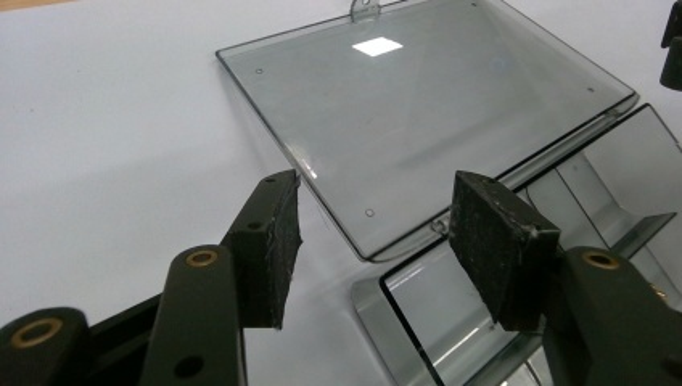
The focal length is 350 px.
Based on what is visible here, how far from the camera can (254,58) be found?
0.177 metres

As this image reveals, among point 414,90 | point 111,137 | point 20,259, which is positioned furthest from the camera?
point 414,90

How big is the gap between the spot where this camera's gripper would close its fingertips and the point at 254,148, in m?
0.075

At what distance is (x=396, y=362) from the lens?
5.82 inches

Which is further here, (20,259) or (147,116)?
(147,116)

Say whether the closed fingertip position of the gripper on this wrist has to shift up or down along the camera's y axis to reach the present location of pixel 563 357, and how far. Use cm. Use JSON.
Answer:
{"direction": "down", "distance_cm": 2.9}

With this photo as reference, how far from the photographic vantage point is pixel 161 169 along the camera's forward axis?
0.148 meters

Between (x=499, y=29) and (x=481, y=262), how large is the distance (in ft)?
0.679

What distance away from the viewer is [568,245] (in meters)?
0.195

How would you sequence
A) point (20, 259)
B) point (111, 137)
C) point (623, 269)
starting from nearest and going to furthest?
point (623, 269)
point (20, 259)
point (111, 137)

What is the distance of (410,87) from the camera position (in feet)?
0.647

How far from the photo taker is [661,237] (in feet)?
0.717

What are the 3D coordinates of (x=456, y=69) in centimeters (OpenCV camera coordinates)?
(6.9, -7.4, 21.0)

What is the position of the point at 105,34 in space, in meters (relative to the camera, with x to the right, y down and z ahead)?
(-0.108, -0.073, 0.159)

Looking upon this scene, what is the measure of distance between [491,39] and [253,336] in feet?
0.737

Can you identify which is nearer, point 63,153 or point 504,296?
point 504,296

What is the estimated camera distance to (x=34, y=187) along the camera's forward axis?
13.4cm

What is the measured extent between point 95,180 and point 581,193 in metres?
0.254

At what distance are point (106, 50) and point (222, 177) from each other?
0.259 feet

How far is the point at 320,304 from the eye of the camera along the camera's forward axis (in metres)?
0.149

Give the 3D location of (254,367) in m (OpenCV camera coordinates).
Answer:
(-0.034, 0.068, 0.135)

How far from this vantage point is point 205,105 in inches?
6.39

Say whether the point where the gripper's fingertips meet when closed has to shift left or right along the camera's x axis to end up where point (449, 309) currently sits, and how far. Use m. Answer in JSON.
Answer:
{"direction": "right", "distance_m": 0.041}

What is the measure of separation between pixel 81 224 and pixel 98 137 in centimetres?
3.7

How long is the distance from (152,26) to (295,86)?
7.3cm

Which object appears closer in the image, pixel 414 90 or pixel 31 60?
pixel 31 60

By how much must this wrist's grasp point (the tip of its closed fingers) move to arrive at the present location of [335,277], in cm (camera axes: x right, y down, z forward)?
(-1.2, 3.5, 4.3)
